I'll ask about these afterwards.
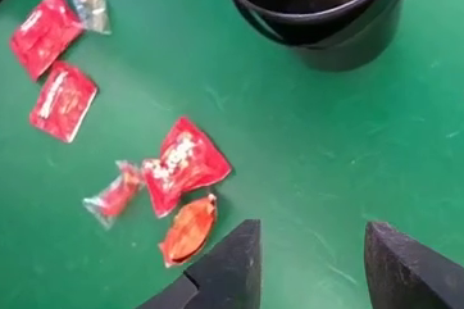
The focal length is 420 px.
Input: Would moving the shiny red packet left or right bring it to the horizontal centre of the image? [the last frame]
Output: right
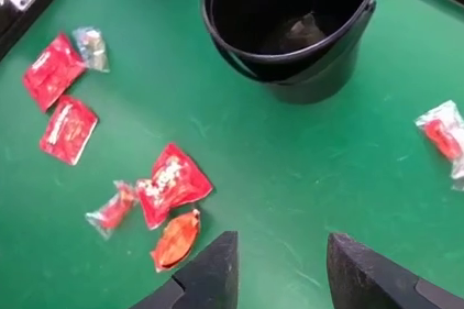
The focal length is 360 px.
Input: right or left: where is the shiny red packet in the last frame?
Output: left
